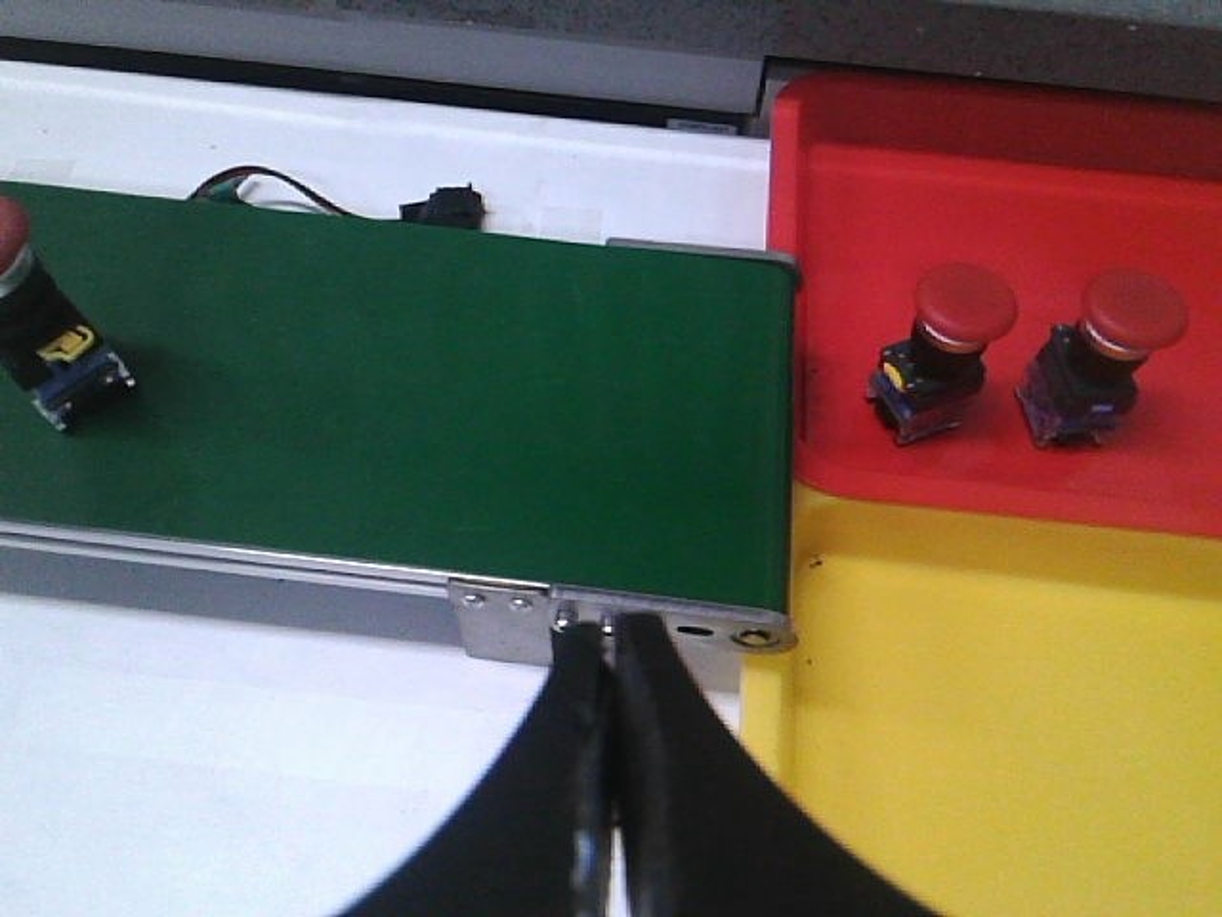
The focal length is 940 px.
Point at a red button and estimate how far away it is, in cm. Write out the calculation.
Pixel: (965, 304)
Edge pixels: (917, 306), (1016, 306)
Size in the image = 1016 - 917 = 99 px
Real size ≈ 3.5 cm
Depth = focal length · real size / size in the image = 940 · 3.5 / 99 = 33.2 cm
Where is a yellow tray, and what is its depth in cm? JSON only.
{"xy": [990, 711], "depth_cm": 34.8}
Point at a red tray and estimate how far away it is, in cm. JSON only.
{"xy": [905, 176], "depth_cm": 49.9}
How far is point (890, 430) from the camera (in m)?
0.410
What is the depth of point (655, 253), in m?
0.376
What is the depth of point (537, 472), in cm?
32.2
